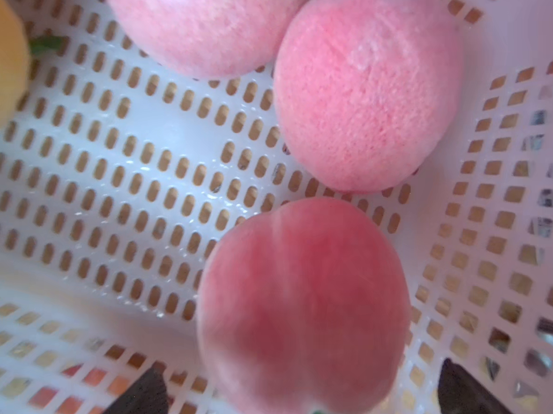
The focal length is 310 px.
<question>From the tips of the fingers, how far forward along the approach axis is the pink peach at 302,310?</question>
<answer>10 millimetres</answer>
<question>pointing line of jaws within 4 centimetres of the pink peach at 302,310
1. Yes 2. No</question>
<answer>1</answer>
